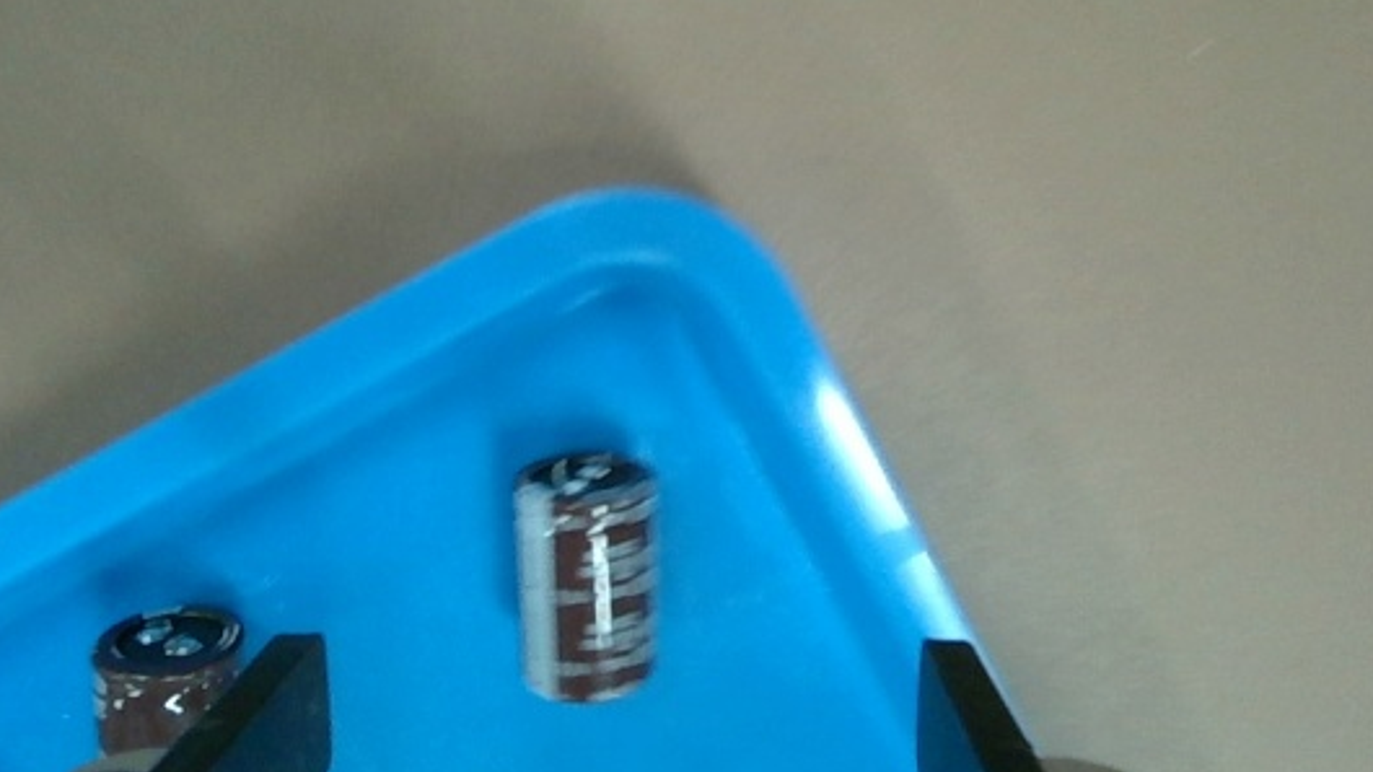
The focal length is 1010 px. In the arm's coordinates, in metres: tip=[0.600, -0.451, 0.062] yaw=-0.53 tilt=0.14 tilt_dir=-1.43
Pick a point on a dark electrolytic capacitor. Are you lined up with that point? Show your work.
Dark electrolytic capacitor: at (584, 503)
Where the gripper would land: (619, 580)
Offset right in the image ≈ -0.007 m
Offset up in the image ≈ 0.017 m
Image right, in the arm's axes = (cos(yaw), sin(yaw)) = (cos(-0.53), sin(-0.53)) = (0.863, -0.506)
Image up, in the arm's axes = (-sin(yaw), cos(yaw)) = (0.506, 0.863)
Move = offset right × image right + offset up × image up = -0.007 × (0.863, -0.506) + 0.017 × (0.506, 0.863) = (0.003, 0.018) m
Goal = tip + move = (0.600, -0.451) + (0.003, 0.018) = (0.603, -0.433) m
Distance to move = √(0.003² + 0.018²) = 0.018 m
Lined up (within 0.02 m)? 0.018 < 0.02, so yes
